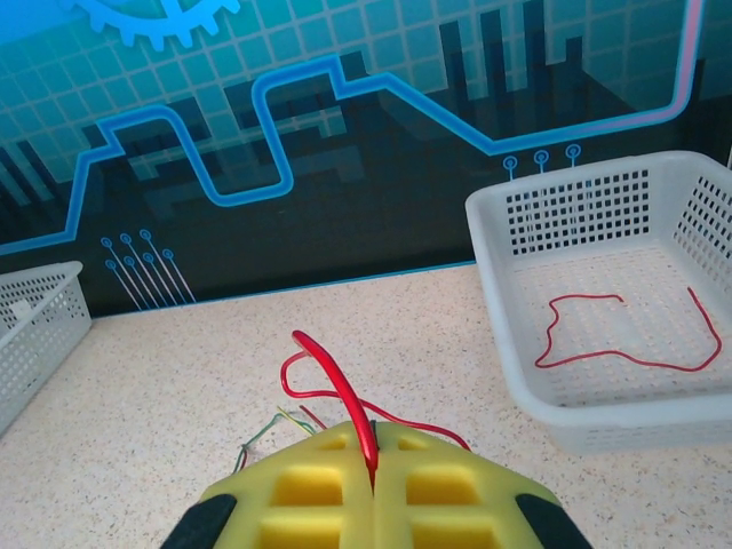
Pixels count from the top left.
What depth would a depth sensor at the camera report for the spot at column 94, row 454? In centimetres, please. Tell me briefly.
It's about 51.0 cm away.
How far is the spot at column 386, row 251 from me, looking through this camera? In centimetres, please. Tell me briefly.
The depth is 64.8 cm.
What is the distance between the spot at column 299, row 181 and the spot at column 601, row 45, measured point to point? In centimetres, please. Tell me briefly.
That's roughly 38.1 cm.
